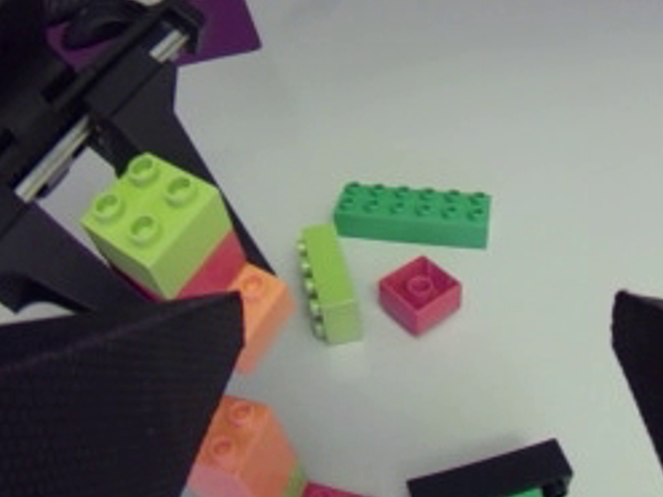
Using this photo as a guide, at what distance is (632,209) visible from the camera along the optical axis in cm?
37.1

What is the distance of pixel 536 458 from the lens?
0.22 metres

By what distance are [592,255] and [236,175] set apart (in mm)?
259

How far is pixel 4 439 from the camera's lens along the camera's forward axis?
0.05 metres

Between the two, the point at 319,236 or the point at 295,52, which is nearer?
the point at 319,236

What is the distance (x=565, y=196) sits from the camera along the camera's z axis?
392 millimetres

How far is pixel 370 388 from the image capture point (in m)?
0.30

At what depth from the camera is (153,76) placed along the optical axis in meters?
0.20

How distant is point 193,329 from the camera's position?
0.10 meters

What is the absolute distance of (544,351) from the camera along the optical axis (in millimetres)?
300

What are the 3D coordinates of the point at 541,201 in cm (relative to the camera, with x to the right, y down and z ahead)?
(14.0, -3.0, 39.1)

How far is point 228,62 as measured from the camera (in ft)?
2.01

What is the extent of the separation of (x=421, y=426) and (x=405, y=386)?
1.00 inches

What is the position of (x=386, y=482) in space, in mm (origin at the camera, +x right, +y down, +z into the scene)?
(21, 105, 258)

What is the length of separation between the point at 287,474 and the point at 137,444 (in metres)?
0.17

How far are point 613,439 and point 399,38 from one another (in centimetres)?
48.4

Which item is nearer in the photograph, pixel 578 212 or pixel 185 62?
pixel 578 212

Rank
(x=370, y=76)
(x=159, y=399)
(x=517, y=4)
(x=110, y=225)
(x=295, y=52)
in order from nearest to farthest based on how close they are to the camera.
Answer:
(x=159, y=399) → (x=110, y=225) → (x=370, y=76) → (x=295, y=52) → (x=517, y=4)

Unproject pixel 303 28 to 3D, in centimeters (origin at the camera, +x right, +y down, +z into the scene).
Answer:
(-3.7, -25.0, 66.6)

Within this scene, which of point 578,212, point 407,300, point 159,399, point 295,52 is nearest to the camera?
point 159,399

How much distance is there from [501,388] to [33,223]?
221mm

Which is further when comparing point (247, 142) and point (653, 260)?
point (247, 142)

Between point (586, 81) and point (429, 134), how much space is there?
175mm
